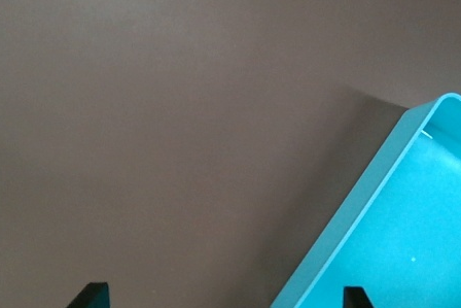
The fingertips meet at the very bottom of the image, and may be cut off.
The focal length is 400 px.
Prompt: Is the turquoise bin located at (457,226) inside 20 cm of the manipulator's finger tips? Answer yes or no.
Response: No.

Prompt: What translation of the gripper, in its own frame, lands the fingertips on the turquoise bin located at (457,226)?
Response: Right: 25.9 cm, down: 6.9 cm, forward: 30.8 cm.

